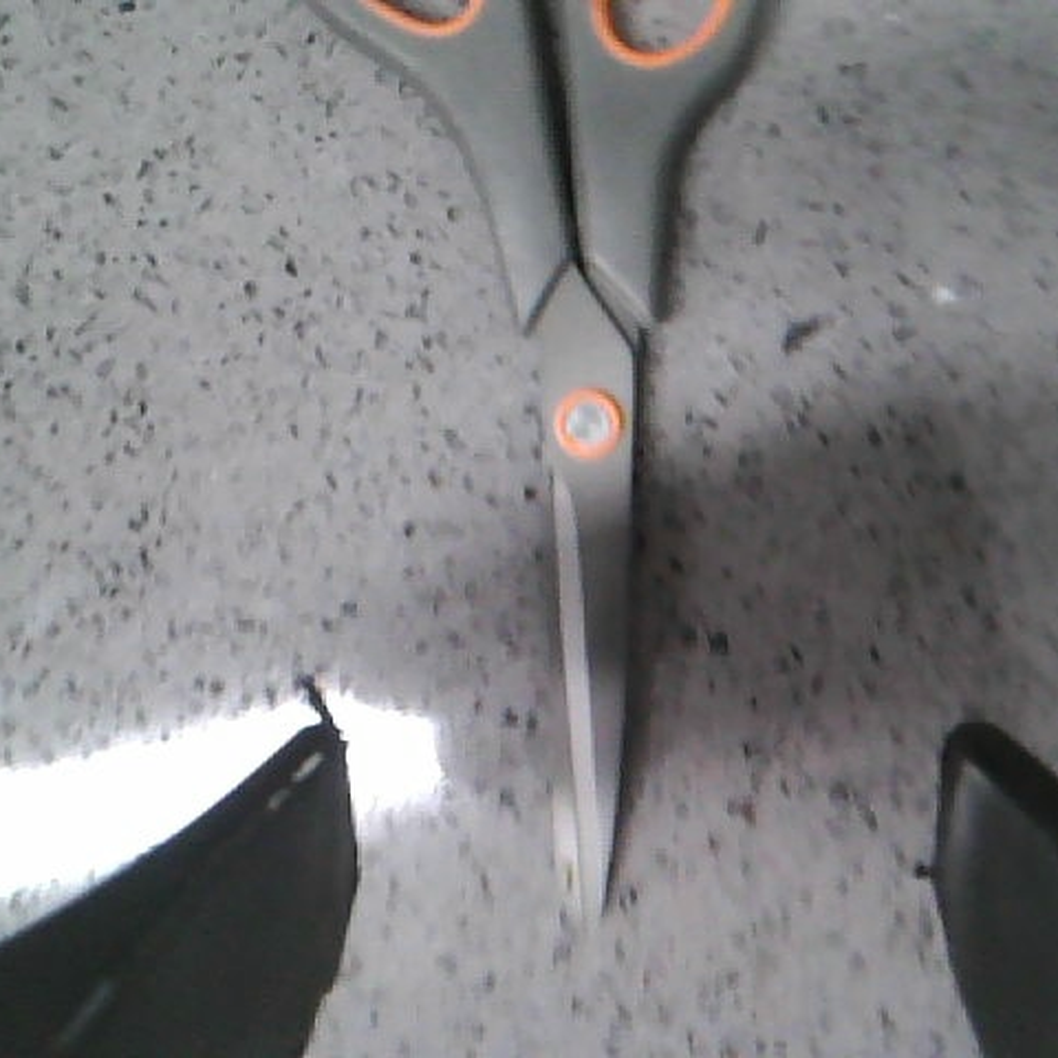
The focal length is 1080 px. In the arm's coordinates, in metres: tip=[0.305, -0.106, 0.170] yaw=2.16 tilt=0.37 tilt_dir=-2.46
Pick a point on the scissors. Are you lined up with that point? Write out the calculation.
Scissors: at (574, 122)
Spot straight below the gripper: (674, 697)
Error right in the picture ≈ -0.012 m
Error up in the picture ≈ 0.095 m
Picture right, in the arm's axes = (cos(yaw), sin(yaw)) = (cos(2.16), sin(2.16)) = (-0.556, 0.831)
Picture up, in the arm's axes = (-sin(yaw), cos(yaw)) = (-0.831, -0.556)
Move = error right × picture right + error up × picture up = -0.012 × (-0.556, 0.831) + 0.095 × (-0.831, -0.556) = (-0.072, -0.063) m
Goal = tip + move = (0.305, -0.106) + (-0.072, -0.063) = (0.233, -0.169) m
Length of the move = √((-0.072)² + (-0.063)²) = 0.096 m
Lined up (within 0.02 m)? 0.096 ≥ 0.02, so no
